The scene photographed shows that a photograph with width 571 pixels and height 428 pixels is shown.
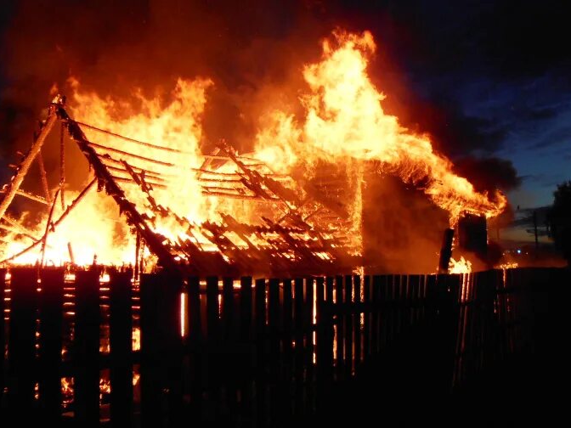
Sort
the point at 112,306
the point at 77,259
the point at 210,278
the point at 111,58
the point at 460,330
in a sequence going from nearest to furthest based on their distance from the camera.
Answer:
the point at 112,306, the point at 210,278, the point at 460,330, the point at 77,259, the point at 111,58

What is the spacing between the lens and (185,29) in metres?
18.6

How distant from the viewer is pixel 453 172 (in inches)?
549

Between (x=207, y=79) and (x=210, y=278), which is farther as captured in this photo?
(x=207, y=79)

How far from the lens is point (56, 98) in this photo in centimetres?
1032

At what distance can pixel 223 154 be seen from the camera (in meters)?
13.4

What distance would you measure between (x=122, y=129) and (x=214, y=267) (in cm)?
895

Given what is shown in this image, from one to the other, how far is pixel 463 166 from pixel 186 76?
9575 millimetres

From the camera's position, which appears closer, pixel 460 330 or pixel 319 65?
pixel 460 330

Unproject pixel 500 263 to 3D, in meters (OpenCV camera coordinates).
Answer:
(7.95, 1.83, 18.67)

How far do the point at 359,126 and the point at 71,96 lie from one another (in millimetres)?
11163

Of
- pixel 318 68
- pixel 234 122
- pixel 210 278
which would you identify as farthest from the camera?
pixel 234 122

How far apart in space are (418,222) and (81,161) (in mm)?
15307

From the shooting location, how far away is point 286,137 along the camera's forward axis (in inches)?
564

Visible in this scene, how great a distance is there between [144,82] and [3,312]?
17.4 m

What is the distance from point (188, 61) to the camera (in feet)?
60.1

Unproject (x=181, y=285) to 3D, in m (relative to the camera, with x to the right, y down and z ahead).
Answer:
(-0.84, 0.58, 4.11)

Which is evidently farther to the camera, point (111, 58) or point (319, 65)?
point (111, 58)

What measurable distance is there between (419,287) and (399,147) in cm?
572

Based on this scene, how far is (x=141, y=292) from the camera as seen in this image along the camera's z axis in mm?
3879

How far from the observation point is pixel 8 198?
1034cm

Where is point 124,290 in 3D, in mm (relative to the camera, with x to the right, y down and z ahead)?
(-1166, 557, 3701)

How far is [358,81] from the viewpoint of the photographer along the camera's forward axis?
542 inches
